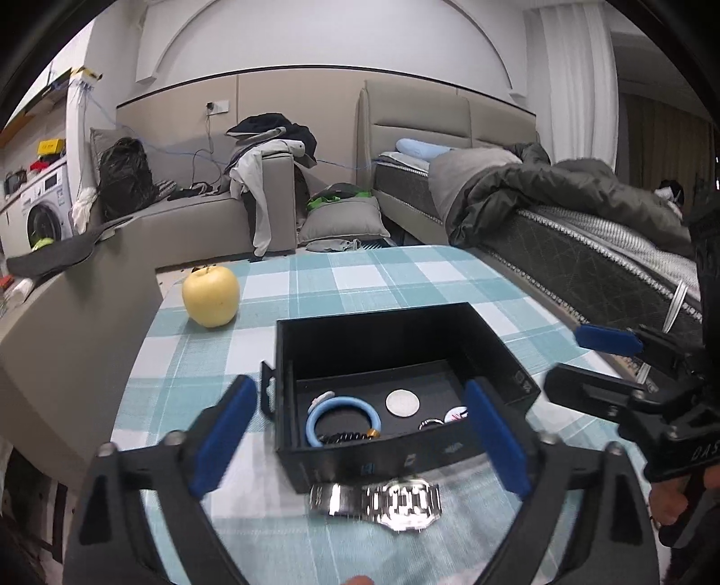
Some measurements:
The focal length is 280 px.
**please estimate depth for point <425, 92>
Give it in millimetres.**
It's roughly 1552 millimetres from the lens.

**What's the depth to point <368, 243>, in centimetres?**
It's roughly 146.6 centimetres from the lens.

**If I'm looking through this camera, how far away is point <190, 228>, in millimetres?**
It's 1086 millimetres away.

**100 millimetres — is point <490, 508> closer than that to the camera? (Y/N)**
N

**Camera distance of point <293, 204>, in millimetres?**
About 1245 millimetres from the camera.

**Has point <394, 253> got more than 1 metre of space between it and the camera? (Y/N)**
N

